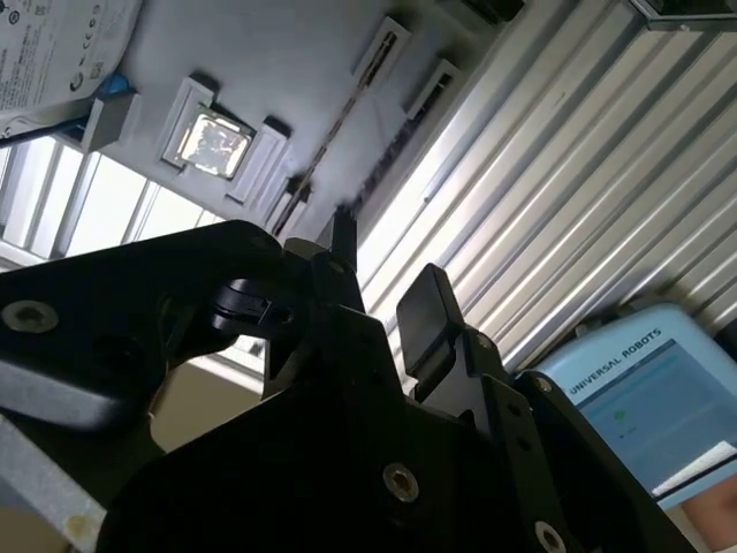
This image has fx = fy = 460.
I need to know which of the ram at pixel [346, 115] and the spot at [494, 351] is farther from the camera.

ram at pixel [346, 115]

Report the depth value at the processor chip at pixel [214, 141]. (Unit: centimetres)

27.0

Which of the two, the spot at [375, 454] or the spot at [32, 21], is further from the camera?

spot at [32, 21]

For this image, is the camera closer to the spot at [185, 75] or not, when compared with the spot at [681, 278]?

yes

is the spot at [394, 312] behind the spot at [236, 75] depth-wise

yes

